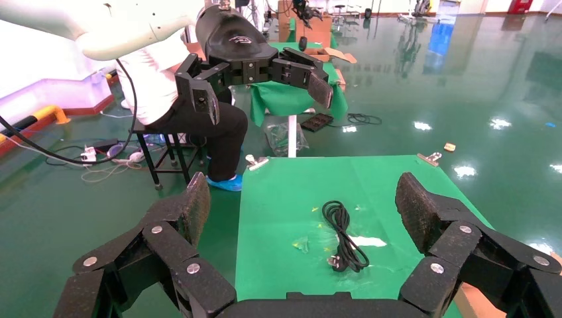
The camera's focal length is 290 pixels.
In this photo, does the point at (303, 254) lie less than 60 centimeters from the point the shot was taken from? True or false?
Answer: False
In this photo, does the point at (390, 240) lie less than 150 centimeters from the point the shot was taken from? True or false?
Answer: True
In this photo, does the point at (417, 217) lie less than 9 centimeters from the point the shot was taken from? True or false?
Answer: False
